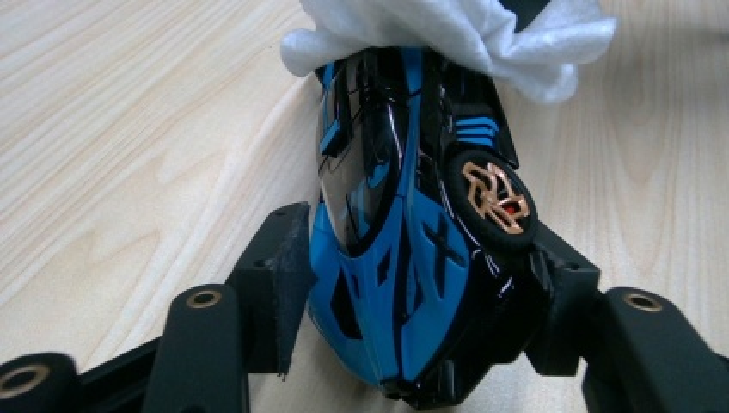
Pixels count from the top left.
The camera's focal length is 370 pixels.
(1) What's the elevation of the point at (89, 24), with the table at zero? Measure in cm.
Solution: Roughly 0.0 cm.
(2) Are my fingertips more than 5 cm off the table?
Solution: Nope.
